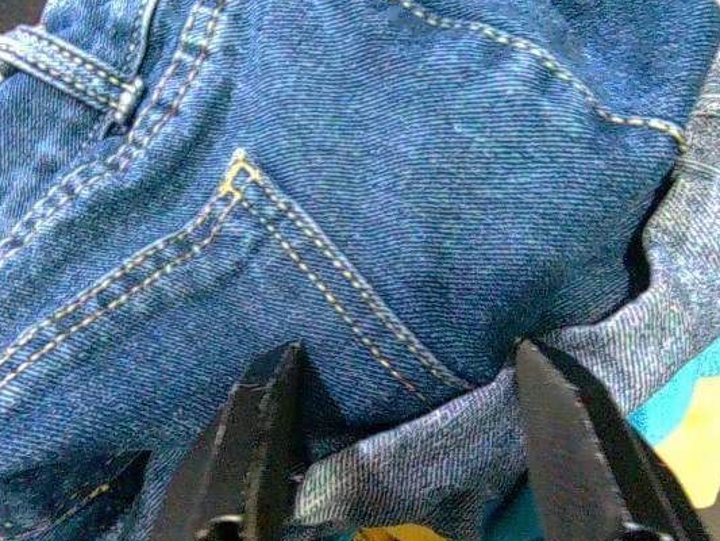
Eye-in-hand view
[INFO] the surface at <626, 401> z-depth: 4.2 inches.
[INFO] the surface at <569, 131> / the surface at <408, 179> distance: 1.2 inches.
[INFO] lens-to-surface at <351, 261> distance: 4.2 inches.
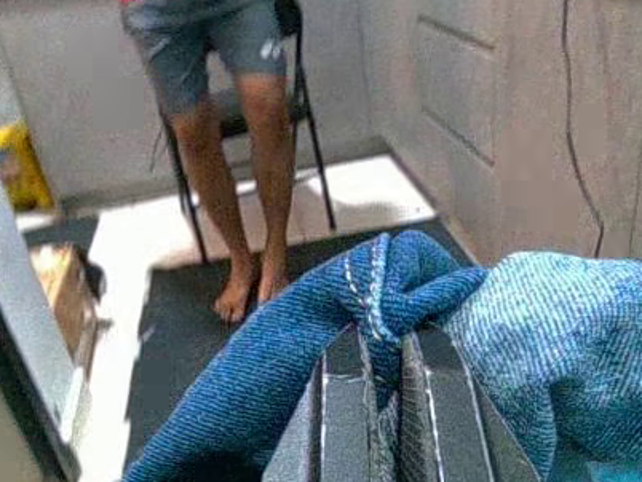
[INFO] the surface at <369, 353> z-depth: 3.8 inches.
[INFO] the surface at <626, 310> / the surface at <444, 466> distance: 1.6 inches.
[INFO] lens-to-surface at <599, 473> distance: 4.0 inches.
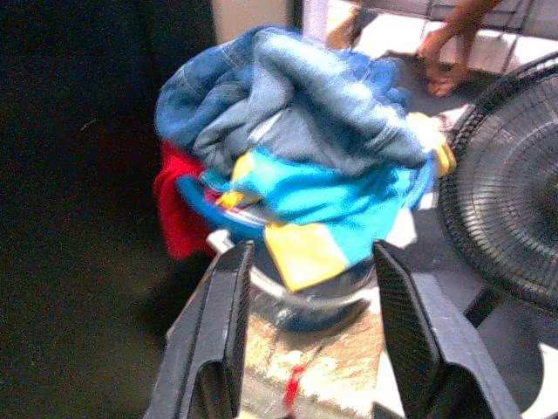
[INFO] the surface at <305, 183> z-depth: 12.1 inches.
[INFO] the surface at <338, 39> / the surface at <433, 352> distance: 62.3 inches.
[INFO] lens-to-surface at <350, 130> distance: 11.3 inches.
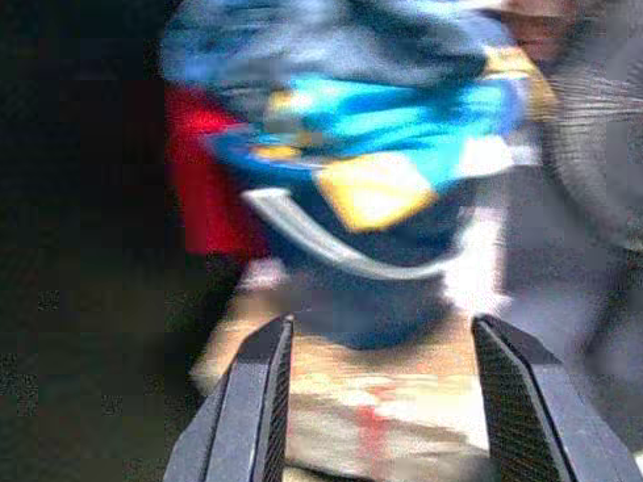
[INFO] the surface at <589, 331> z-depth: 32.4 inches.
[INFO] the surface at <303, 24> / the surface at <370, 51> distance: 2.2 inches.
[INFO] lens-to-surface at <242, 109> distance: 18.8 inches.
